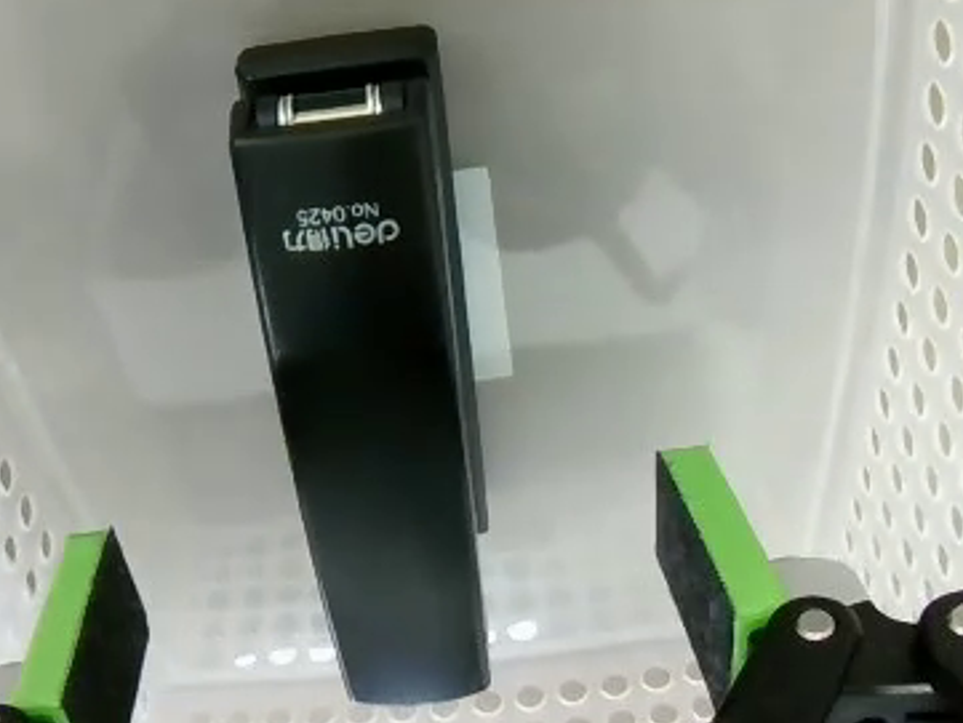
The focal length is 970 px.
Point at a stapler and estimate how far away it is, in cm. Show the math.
Position in the image: (369, 377)
Edge pixels: (273, 382), (469, 358)
Size in pixels = √((469 - 273)² + (382 - 358)²) = 197 px
Actual size ≈ 2.9 cm
Distance = focal length · actual size / size in pixels = 970 · 2.9 / 197 = 14.3 cm
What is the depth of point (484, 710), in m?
0.245
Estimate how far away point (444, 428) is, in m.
0.143
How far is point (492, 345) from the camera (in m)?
0.192
